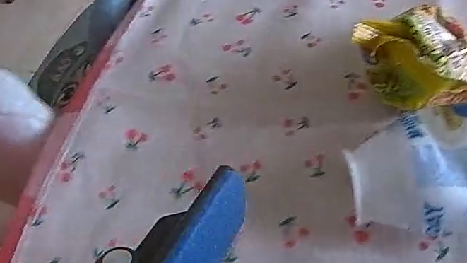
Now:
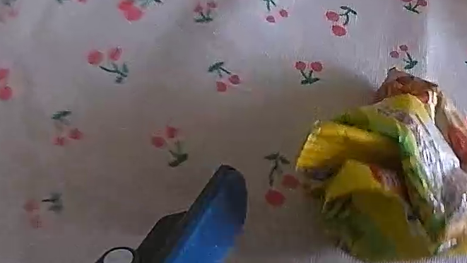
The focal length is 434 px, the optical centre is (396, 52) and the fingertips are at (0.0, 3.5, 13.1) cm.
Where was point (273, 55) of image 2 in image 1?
[339, 24]
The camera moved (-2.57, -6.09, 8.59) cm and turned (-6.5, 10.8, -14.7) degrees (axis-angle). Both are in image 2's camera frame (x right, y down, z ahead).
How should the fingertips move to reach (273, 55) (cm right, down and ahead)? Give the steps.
In image 1: (339, 24)
Lens distortion: small
With the camera's turn undone = (339, 24) rotated by (6.5, -10.8, 14.7) degrees = (268, -53)
Disparity in y = -53 - 55 = -108 px
Pixels from centre = -53 - 52 = -105 px
Depth = (focal length * move down - pixels from centre * move ahead) / disparity = (434 * (-6.09) - (-105) * 8.59) / (-108) = (-2643.06 - (-901.95)) / (-108) = -1741.11 / (-108) = 16.1 cm
Right of the camera = (x - centre x) * depth / focal length = (273 - 396) * 16.1 / 434 = -4.6 cm
Down from the camera = (y - centre y) * depth / focal length = (55 - 52) * 16.1 / 434 = 0.1 cm
Offset = (right, down, depth) - fingertips = (-4.6, 0.1, 16.1) - (0.0, 3.5, 13.1) = (-4.6, -3.4, 3.0) cm
Is that point where the fingertips would close? no
